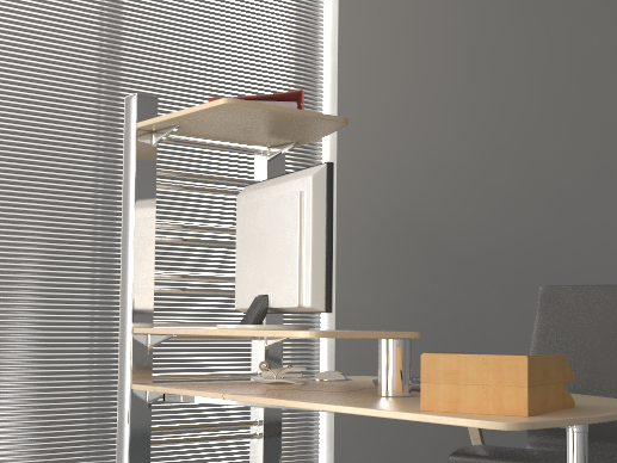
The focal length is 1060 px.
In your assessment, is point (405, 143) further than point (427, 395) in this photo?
Yes

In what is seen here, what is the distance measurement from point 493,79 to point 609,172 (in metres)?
1.02

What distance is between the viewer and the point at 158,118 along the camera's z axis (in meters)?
2.94

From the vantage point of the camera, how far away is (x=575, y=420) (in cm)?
202

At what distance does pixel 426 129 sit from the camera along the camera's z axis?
5.00m

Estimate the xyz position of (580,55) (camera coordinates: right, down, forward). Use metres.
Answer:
(1.48, -0.95, 5.77)

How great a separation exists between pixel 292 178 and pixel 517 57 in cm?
301

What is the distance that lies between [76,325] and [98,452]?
0.48m

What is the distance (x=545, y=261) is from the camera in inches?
216

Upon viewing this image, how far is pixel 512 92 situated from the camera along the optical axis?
17.7 ft

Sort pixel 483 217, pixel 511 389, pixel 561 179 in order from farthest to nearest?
pixel 561 179
pixel 483 217
pixel 511 389

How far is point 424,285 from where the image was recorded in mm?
4929

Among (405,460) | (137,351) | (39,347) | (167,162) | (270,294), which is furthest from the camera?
(405,460)

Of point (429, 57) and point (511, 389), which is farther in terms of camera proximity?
point (429, 57)

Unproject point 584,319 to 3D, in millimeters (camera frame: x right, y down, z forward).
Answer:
(900, 287, 3455)

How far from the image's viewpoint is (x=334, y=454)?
453 cm

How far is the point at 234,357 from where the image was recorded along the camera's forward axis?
4330mm

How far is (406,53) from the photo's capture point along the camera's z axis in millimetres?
4949

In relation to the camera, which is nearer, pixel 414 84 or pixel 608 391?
pixel 608 391

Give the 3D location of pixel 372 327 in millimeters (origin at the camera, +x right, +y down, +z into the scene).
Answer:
(287, 429, 4714)

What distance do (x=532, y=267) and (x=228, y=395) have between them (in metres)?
3.15

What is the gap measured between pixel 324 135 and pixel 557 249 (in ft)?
9.10

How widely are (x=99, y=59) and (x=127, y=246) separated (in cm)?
123
